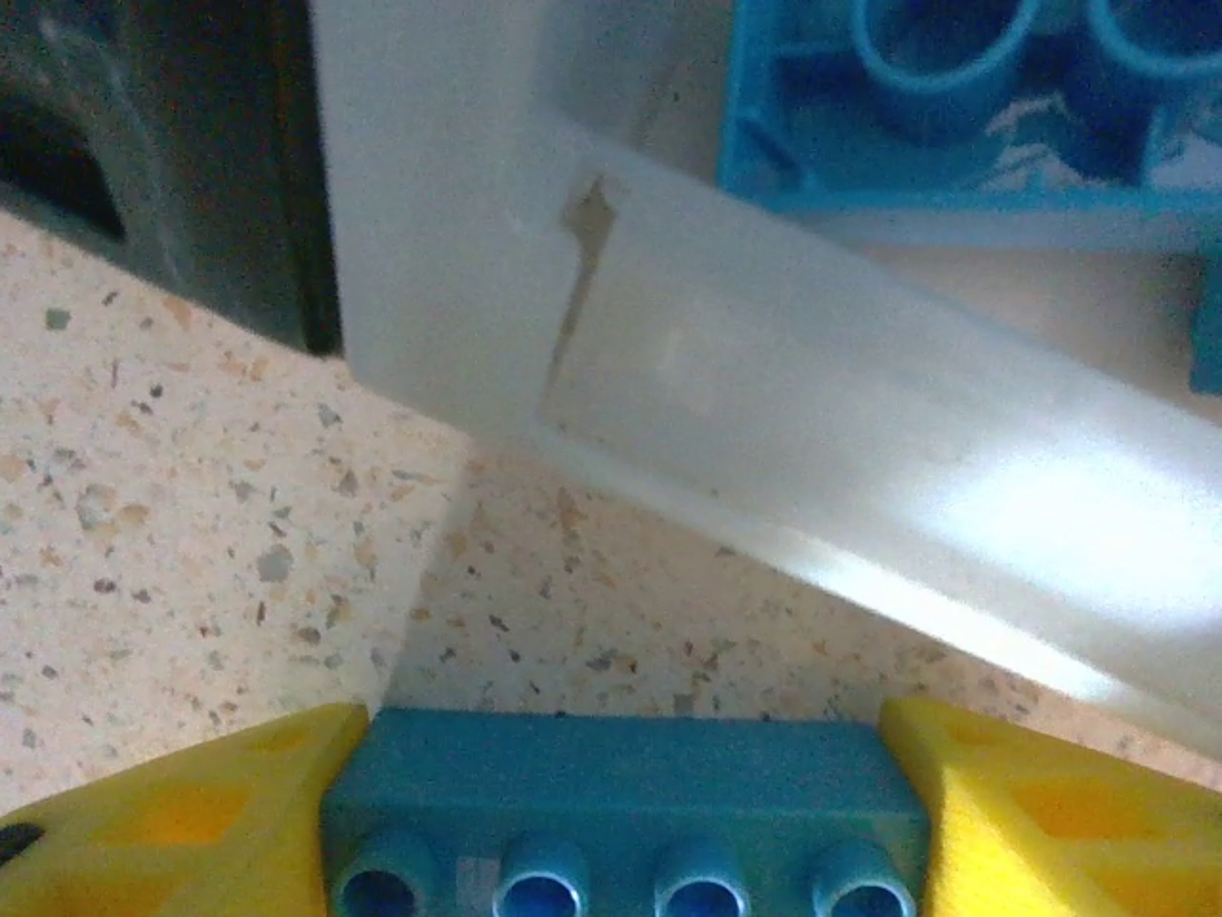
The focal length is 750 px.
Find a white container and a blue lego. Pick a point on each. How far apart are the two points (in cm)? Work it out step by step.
White container: at (625, 371), depth: about 5.0 cm
Blue lego: at (455, 812), depth: about 7.5 cm
Offset across the image: about 4.5 cm
Depth offset = 7.5 - 5.0 = 2.5 cm
Total distance = sqrt(offset across the image^2 + depth offset^2) = sqrt(4.5^2 + 2.5^2) = 5.1 cm
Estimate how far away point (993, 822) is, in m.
0.066
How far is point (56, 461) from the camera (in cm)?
9.2
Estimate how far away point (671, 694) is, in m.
0.095
